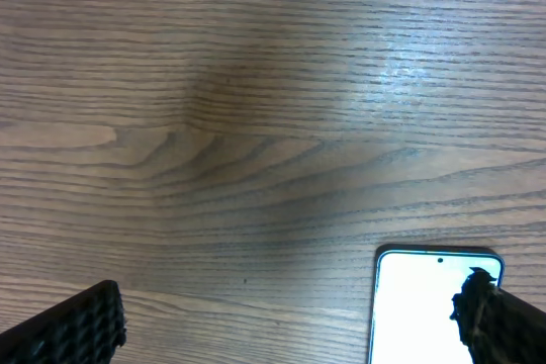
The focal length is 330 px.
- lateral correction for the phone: Right.
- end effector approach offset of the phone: 94 mm.
